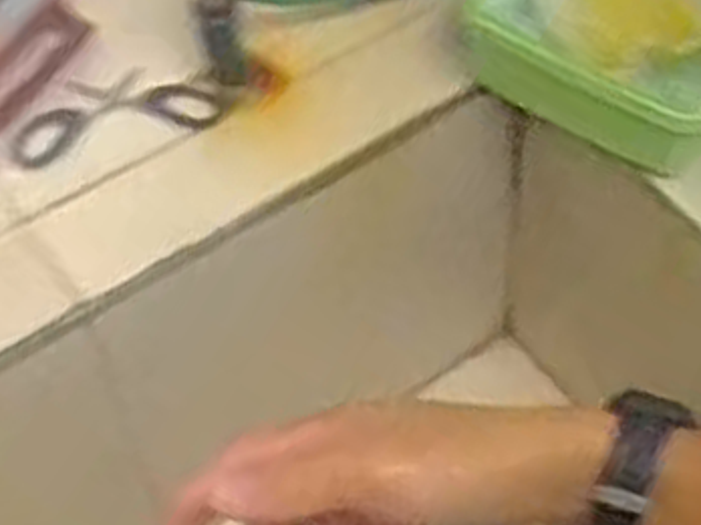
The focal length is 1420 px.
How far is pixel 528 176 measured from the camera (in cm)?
107.5

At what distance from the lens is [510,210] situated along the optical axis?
110.8 cm

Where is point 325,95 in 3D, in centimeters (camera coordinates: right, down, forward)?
(-1.7, -12.0, 101.5)

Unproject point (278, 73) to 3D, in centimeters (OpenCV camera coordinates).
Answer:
(-5.0, -13.4, 100.7)

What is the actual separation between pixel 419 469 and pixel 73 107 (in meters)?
0.53

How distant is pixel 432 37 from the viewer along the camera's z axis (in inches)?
39.85

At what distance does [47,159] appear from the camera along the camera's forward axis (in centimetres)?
96.1

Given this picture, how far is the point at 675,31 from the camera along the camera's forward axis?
3.146ft

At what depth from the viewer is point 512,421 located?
0.54 metres

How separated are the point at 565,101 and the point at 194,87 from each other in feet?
0.84

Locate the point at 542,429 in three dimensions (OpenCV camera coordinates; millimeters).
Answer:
(73, 63, 537)

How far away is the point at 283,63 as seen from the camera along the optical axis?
100.5cm

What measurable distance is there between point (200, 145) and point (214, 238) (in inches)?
3.09

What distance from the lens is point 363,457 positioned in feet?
1.75

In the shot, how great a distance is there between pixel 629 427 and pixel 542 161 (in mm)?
537

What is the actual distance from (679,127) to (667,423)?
0.40 m

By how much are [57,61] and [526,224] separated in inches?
14.82

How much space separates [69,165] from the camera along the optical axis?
96.0cm
